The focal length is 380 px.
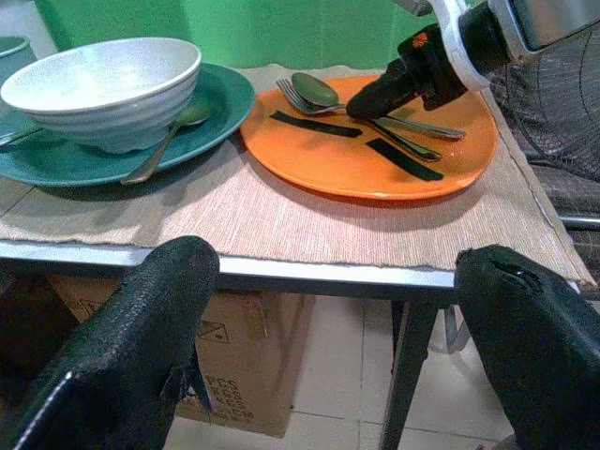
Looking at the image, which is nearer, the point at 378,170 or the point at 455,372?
the point at 378,170

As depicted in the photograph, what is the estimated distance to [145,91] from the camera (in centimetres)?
26.3

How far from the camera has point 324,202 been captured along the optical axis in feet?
0.906

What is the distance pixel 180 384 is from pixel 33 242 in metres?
0.239

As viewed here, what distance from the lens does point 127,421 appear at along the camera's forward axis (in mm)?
61

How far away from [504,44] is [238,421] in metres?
0.787

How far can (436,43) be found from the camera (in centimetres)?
26.1

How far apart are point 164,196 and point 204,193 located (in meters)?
0.029

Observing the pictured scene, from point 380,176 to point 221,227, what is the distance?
122mm

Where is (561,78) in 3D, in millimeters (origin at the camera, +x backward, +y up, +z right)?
(-647, 257, 440)

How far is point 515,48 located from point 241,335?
454 millimetres

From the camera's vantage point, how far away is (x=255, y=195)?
28.5 cm

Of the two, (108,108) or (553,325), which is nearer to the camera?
(553,325)

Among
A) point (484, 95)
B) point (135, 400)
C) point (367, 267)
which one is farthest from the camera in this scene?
point (484, 95)

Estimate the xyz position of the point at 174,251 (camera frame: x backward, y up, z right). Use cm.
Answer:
(-8.6, -0.5, -2.8)

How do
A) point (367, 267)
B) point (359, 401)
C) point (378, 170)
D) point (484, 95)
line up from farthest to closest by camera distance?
1. point (359, 401)
2. point (484, 95)
3. point (378, 170)
4. point (367, 267)

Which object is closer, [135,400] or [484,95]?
[135,400]

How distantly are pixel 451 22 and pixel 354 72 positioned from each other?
222mm

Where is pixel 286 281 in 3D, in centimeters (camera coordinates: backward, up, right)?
(-23.0, -3.1, -0.9)

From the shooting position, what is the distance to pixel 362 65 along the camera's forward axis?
0.466 metres

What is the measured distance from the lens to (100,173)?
291 millimetres

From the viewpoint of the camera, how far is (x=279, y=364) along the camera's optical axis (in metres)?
0.672

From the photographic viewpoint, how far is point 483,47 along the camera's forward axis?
9.54 inches
